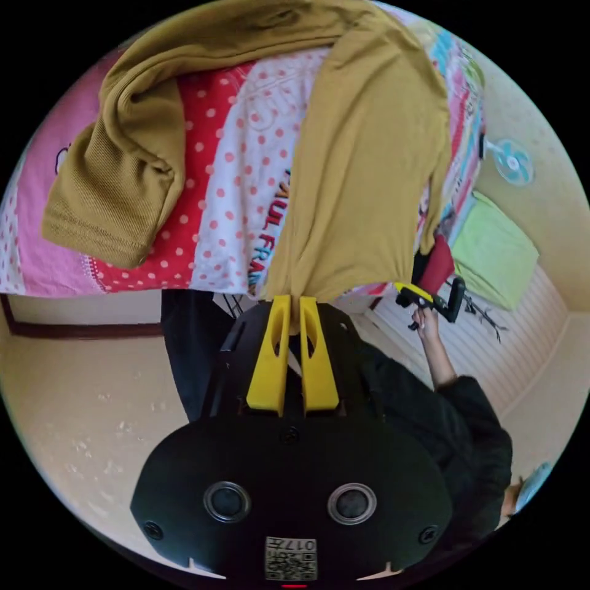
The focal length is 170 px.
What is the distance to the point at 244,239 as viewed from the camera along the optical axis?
0.627 feet

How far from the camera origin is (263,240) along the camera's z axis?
0.678 ft

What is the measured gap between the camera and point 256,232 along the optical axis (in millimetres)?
194

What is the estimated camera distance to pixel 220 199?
0.147 meters

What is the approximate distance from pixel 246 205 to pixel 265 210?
0.91 inches

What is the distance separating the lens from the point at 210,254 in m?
0.182

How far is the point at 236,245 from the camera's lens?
7.34 inches

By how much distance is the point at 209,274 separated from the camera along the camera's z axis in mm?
200

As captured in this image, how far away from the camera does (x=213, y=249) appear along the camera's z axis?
180 millimetres

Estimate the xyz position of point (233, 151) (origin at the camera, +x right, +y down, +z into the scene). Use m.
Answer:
(-0.061, -0.141, 0.121)

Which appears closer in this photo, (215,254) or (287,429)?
(287,429)

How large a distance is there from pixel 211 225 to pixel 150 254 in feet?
0.247

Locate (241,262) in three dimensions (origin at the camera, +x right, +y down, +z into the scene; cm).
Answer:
(-7.0, -4.7, 20.6)

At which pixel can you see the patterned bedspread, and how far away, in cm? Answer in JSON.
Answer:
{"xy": [246, 179], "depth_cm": 14.7}

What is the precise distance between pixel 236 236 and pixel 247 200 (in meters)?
0.042

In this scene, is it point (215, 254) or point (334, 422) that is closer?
point (334, 422)

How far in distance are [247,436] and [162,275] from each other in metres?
0.204

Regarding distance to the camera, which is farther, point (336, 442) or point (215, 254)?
point (215, 254)

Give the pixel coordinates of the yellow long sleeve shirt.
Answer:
(362,166)
